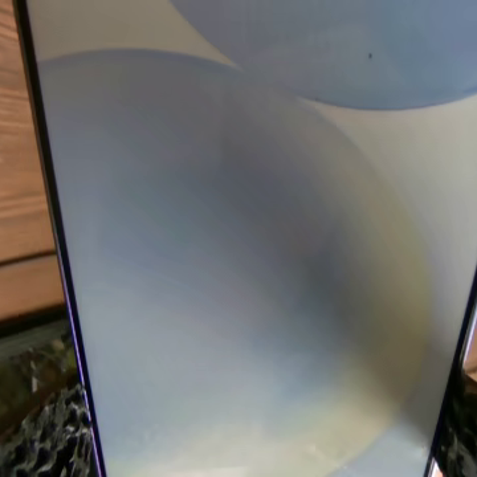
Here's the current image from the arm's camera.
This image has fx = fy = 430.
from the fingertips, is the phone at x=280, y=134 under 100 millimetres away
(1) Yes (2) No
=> 1
